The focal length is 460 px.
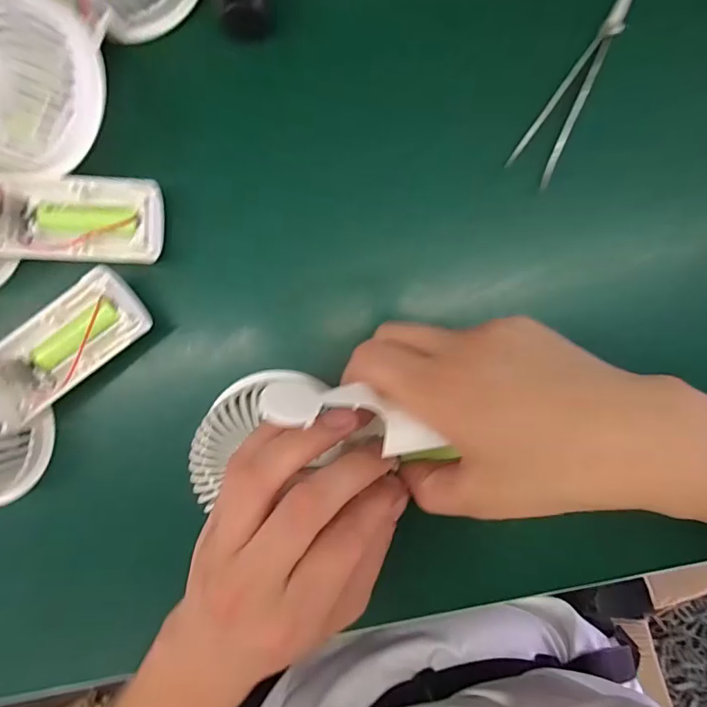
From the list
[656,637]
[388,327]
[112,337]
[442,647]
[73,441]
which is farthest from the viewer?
[656,637]

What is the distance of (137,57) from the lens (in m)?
0.266

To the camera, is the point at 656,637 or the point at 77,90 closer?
the point at 77,90

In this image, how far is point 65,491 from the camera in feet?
0.945

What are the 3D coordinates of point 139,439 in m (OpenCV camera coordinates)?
(-0.136, 0.056, 0.300)

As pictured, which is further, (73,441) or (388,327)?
(73,441)

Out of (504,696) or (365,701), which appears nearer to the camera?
(504,696)

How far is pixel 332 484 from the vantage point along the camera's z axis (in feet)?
0.599

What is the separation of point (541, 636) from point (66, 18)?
0.472m

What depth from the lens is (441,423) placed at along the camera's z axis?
183 mm

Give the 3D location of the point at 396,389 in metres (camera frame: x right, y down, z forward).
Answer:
(0.019, 0.016, 0.193)

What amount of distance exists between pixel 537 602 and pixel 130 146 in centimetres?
43.6

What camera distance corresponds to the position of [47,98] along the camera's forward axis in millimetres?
245

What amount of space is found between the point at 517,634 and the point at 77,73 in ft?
1.431

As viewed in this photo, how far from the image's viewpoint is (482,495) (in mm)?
186

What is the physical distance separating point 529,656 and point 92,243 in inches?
15.29

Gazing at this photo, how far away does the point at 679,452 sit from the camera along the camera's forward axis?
175mm

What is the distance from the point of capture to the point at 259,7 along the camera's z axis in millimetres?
242

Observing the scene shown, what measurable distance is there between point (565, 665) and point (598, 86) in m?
0.399

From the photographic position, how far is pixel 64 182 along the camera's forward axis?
0.818ft

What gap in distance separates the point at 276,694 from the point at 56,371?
311 mm

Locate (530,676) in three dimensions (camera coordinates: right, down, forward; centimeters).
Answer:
(11.7, 21.3, 28.5)

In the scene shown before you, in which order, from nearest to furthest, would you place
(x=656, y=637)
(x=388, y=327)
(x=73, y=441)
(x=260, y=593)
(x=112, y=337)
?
(x=260, y=593) → (x=388, y=327) → (x=112, y=337) → (x=73, y=441) → (x=656, y=637)
